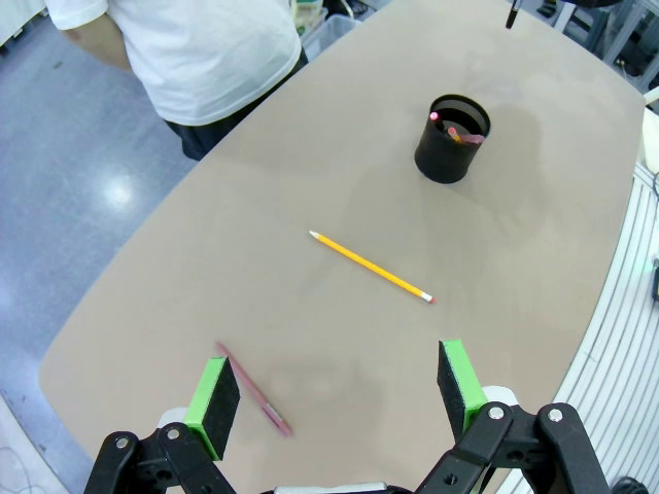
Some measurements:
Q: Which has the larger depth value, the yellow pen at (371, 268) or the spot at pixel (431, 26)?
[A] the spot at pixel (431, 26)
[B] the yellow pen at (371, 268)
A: A
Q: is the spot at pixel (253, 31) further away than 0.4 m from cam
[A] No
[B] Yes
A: B
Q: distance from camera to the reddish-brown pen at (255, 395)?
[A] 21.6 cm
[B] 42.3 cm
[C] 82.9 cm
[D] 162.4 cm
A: B
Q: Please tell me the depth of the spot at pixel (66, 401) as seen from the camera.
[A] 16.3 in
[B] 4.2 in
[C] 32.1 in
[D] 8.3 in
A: A
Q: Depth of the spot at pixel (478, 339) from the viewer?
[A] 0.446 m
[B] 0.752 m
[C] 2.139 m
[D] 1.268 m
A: A
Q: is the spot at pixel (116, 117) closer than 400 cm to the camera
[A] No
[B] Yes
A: B
